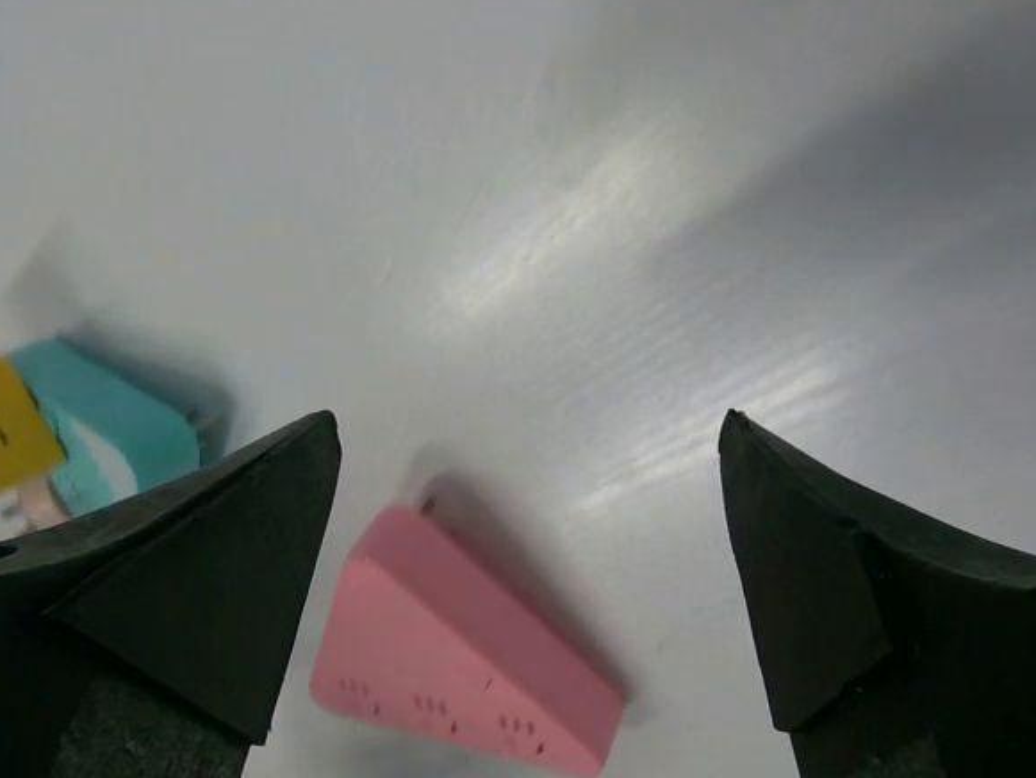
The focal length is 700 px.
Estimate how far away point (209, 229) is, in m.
0.304
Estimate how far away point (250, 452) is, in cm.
11.9
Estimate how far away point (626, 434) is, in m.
0.256
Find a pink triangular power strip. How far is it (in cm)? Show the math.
Location: (432, 652)
Endpoints: (333, 599), (598, 672)
Apparent span = √((598 - 333)² + (672 - 599)²) = 275 px
Actual span ≈ 11.3 cm
Depth = focal length × actual span / apparent span = 700 × 11.3 / 275 = 28.8 cm
